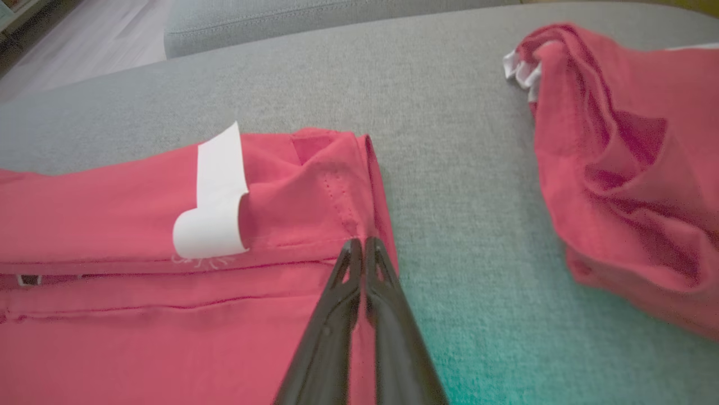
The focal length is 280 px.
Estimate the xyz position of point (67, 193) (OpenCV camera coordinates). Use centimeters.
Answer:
(-16.1, -1.7, 14.5)

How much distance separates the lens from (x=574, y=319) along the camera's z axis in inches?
4.07

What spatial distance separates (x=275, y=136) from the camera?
0.143m

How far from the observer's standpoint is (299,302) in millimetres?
113

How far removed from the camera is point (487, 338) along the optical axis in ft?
0.342

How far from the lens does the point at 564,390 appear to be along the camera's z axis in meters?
0.094

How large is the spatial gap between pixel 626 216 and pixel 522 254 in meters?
0.038

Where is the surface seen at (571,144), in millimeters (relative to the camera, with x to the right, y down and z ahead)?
(82, -31, 105)

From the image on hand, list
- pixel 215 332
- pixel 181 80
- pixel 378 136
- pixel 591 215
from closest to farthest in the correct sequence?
1. pixel 591 215
2. pixel 215 332
3. pixel 378 136
4. pixel 181 80

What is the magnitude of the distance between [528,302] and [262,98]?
0.198 m

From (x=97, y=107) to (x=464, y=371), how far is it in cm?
33.9

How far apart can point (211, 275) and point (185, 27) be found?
1.511 ft

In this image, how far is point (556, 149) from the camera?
105 mm

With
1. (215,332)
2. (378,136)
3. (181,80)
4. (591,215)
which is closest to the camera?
(591,215)

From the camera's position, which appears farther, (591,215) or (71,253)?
(71,253)

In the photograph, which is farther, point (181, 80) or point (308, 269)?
point (181, 80)

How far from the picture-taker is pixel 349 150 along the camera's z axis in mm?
117

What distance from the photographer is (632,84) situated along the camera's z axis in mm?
93

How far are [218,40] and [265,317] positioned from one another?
0.444 m

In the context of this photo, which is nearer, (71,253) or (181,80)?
(71,253)

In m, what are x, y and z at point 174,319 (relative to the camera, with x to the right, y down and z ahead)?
(-0.081, 0.041, 0.118)

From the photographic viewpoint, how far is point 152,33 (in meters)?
1.234

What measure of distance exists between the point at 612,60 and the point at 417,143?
0.278 feet
